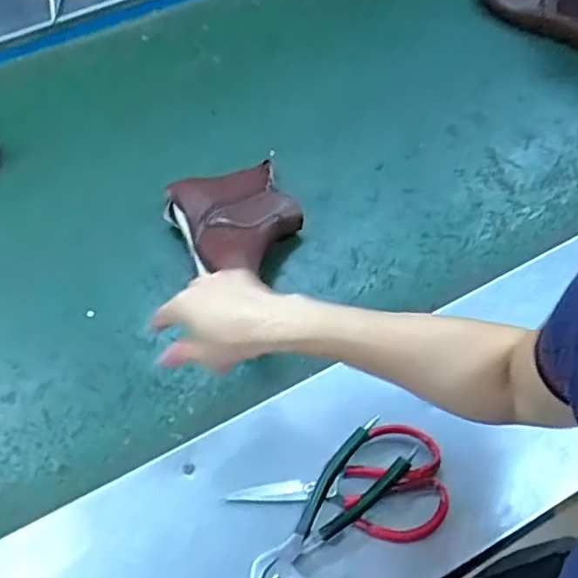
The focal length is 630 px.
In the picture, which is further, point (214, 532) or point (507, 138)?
point (507, 138)

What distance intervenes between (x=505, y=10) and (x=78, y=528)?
97.3cm

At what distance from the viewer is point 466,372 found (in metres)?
0.477

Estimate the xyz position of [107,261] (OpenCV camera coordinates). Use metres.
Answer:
(-0.223, -0.033, 0.795)

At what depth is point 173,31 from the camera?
112.0 centimetres

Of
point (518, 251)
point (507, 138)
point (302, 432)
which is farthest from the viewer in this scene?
point (507, 138)

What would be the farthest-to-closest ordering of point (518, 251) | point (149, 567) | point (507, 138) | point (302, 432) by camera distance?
point (507, 138)
point (518, 251)
point (302, 432)
point (149, 567)

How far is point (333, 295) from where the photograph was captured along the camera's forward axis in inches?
29.54

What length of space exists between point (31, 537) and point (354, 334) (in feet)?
1.159

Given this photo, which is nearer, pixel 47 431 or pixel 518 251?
pixel 47 431

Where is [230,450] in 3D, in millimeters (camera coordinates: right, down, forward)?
(-57, 159, 609)

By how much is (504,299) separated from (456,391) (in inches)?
9.65

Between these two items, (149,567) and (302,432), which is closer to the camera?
(149,567)

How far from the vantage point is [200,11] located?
112.2 cm

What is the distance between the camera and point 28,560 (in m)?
0.554

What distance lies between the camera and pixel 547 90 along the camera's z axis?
926mm

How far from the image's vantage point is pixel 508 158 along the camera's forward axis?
84.6 centimetres

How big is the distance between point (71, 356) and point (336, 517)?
35.7 cm

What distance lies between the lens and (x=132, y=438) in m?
0.656

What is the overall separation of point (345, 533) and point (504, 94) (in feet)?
2.237

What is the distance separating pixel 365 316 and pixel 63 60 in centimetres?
86.7

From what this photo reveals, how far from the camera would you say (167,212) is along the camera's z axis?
31.12 inches

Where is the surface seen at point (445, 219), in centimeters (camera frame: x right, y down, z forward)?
(19.3, -8.5, 78.3)
